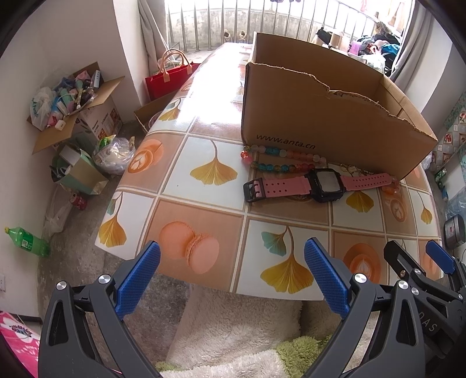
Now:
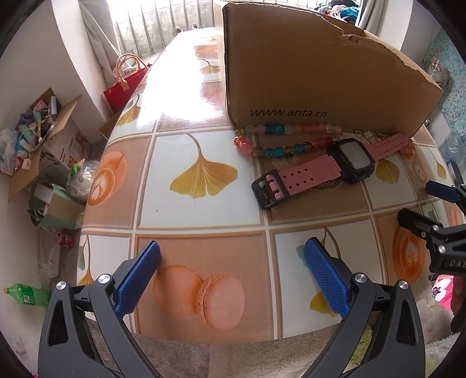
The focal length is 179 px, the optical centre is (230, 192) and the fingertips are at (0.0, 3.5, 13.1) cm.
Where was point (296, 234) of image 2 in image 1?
[264, 223]
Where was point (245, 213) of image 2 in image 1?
[234, 201]
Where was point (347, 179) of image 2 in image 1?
[315, 197]
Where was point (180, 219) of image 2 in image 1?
[191, 194]
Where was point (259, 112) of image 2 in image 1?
[262, 136]
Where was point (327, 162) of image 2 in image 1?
[302, 181]
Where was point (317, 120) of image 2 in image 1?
[307, 150]
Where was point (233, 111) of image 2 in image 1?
[244, 133]
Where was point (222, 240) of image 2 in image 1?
[215, 214]
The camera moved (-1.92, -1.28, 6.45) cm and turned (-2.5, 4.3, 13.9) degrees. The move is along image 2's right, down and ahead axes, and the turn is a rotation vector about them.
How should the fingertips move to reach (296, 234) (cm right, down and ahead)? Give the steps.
Match in image 1: (264, 223)
Lens distortion: too large to triangulate
Depth by eye ~ 11.7 cm
Right of the camera ~ 4.6 cm
Down from the camera ~ 3.0 cm
Offset = (right, down, depth) - fingertips = (4.6, 3.0, 11.7) - (0.0, 3.5, 13.1) = (4.6, -0.5, -1.4) cm
Between the fingers? maybe
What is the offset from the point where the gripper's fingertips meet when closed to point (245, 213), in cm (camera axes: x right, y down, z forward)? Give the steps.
Match in image 1: (234, 201)
Lens distortion: small
With the camera's turn undone = (234, 201) rotated by (2.5, -4.3, -13.9) degrees = (222, 194)
Disparity in x = 222 - 245 = -23 px
Pixels from centre = 222 - 230 = -8 px
Depth = (focal length * move right - pixels from centre * move ahead) / disparity = (179 * (-1.92) - (-8) * 6.45) / (-23) = (-343.68 - (-51.6)) / (-23) = -292.08 / (-23) = 12.7 cm
Right of the camera = (x - centre x) * depth / focal length = (245 - 230) * 12.7 / 179 = 1.1 cm
Down from the camera = (y - centre y) * depth / focal length = (213 - 192) * 12.7 / 179 = 1.5 cm
Offset = (right, down, depth) - fingertips = (1.1, 1.5, 12.7) - (0.0, 3.5, 13.1) = (1.1, -2.0, -0.4) cm
Between the fingers? no
